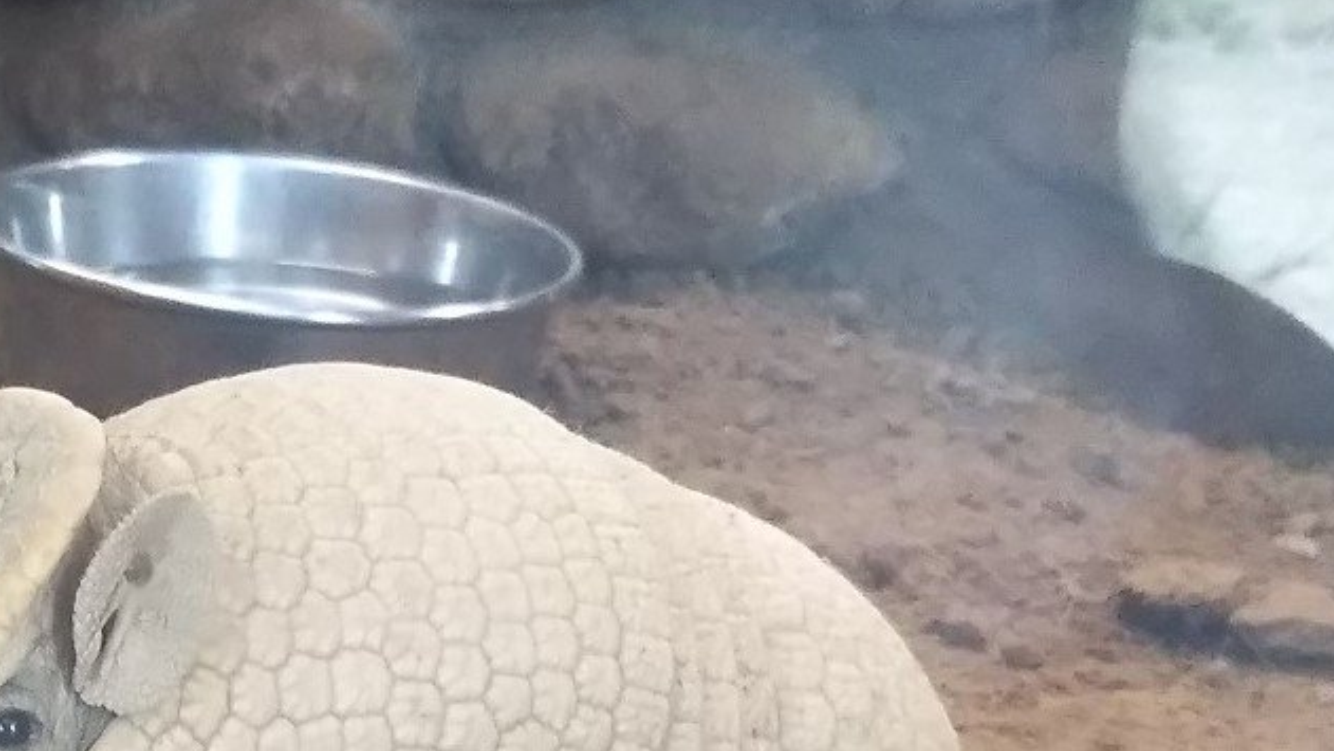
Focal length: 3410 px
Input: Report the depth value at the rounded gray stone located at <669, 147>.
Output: The depth is 98.3 centimeters.
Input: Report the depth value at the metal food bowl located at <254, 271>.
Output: The depth is 89.7 centimeters.
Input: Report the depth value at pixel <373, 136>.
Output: The depth is 96.7 centimeters.
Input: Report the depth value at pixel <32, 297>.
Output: The depth is 78.9 centimeters.
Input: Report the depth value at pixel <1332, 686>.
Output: The depth is 80.3 centimeters.
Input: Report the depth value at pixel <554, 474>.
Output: The depth is 56.0 centimeters.
